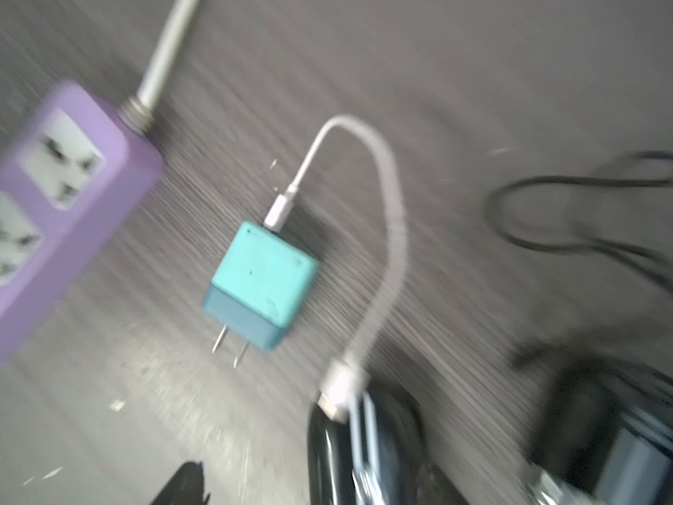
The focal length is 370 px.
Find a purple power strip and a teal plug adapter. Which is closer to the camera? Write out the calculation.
Purple power strip: pixel (31, 230), depth ≈ 18.2 cm
Teal plug adapter: pixel (261, 291), depth ≈ 16.1 cm
Comparison: 16.1 < 18.2
Answer: teal plug adapter
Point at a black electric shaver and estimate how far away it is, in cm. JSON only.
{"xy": [361, 469], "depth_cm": 15.3}
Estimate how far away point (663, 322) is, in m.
0.168
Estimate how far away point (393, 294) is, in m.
0.186
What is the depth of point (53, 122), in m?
0.179
